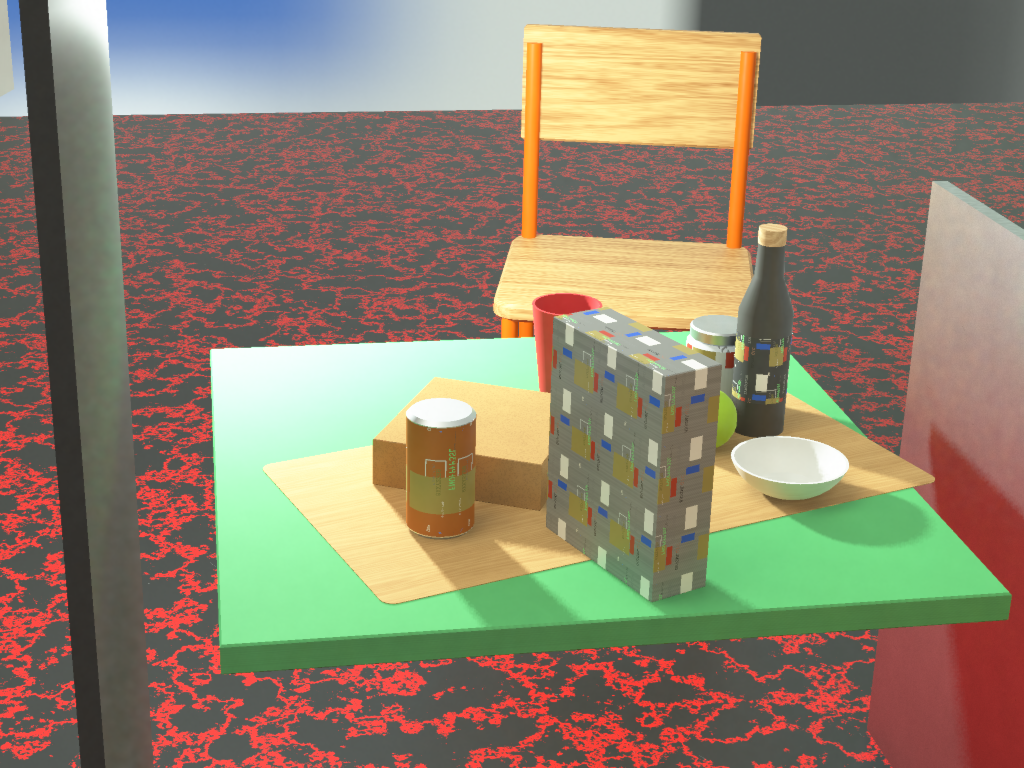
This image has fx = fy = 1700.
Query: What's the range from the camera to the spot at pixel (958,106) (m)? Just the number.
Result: 6.5
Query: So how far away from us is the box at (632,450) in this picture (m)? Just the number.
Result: 1.5
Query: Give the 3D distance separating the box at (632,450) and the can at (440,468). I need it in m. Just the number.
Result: 0.2
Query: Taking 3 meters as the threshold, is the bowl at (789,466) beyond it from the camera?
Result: no
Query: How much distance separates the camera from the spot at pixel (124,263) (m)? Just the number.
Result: 4.4
